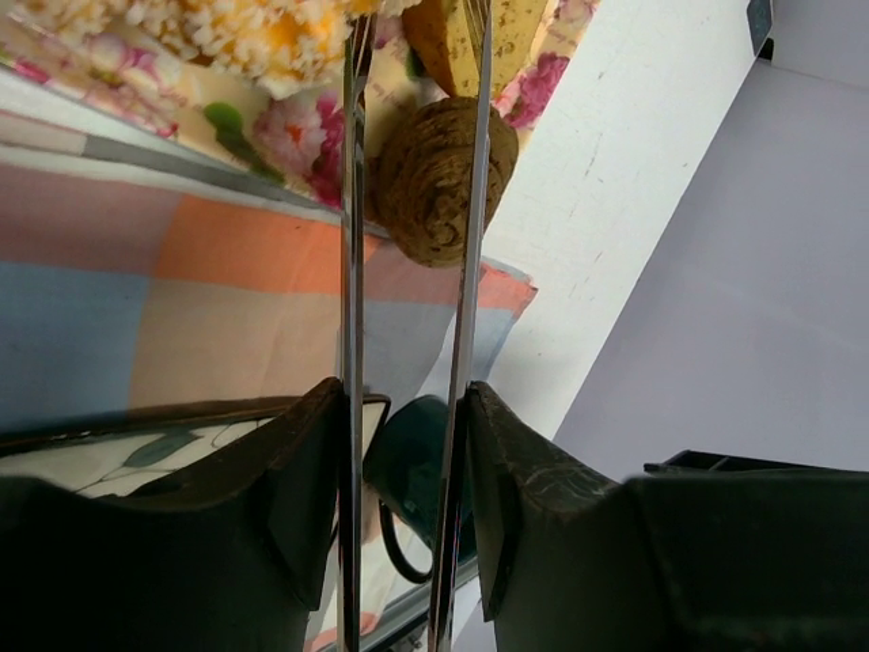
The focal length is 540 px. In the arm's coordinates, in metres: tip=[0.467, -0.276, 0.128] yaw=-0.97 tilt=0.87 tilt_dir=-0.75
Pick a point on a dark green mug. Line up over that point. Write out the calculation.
Dark green mug: pixel (405, 451)
Going straight down, the gripper lands at: (211, 261)
Offset right in the image ≈ 0.077 m
Offset up in the image ≈ -0.180 m
Image right, in the arm's axes = (cos(yaw), sin(yaw)) = (cos(-0.97), sin(-0.97)) = (0.565, -0.825)
Image up, in the arm's axes = (-sin(yaw), cos(yaw)) = (0.825, 0.565)
Move = offset right × image right + offset up × image up = 0.077 × (0.565, -0.825) + (-0.180) × (0.825, 0.565) = (-0.105, -0.165) m
Goal = tip + move = (0.467, -0.276) + (-0.105, -0.165) = (0.362, -0.441) m
Length of the move = √((-0.105)² + (-0.165)²) = 0.196 m
Lined up before moving (within 0.02 m)? 0.196 ≥ 0.02, so no
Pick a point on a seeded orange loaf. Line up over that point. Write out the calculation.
Seeded orange loaf: pixel (436, 23)
Going straight down, the gripper lands at: (211, 261)
Offset right in the image ≈ 0.099 m
Offset up in the image ≈ 0.067 m
Image right, in the arm's axes = (cos(yaw), sin(yaw)) = (cos(-0.97), sin(-0.97)) = (0.565, -0.825)
Image up, in the arm's axes = (-sin(yaw), cos(yaw)) = (0.825, 0.565)
Move = offset right × image right + offset up × image up = 0.099 × (0.565, -0.825) + 0.067 × (0.825, 0.565) = (0.111, -0.044) m
Goal = tip + move = (0.467, -0.276) + (0.111, -0.044) = (0.578, -0.320) m
Length of the move = √(0.111² + (-0.044)²) = 0.119 m
Lined up before moving (within 0.02 m)? 0.119 ≥ 0.02, so no
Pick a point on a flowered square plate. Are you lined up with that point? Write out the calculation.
Flowered square plate: pixel (122, 74)
Going straight down, the gripper lands at: (211, 261)
Offset right in the image ≈ -0.007 m
Offset up in the image ≈ 0.067 m
Image right, in the arm's axes = (cos(yaw), sin(yaw)) = (cos(-0.97), sin(-0.97)) = (0.565, -0.825)
Image up, in the arm's axes = (-sin(yaw), cos(yaw)) = (0.825, 0.565)
Move = offset right × image right + offset up × image up = -0.007 × (0.565, -0.825) + 0.067 × (0.825, 0.565) = (0.051, 0.044) m
Goal = tip + move = (0.467, -0.276) + (0.051, 0.044) = (0.518, -0.232) m
Length of the move = √(0.051² + 0.044²) = 0.067 m
Lined up (within 0.02 m)? 0.067 ≥ 0.02, so no
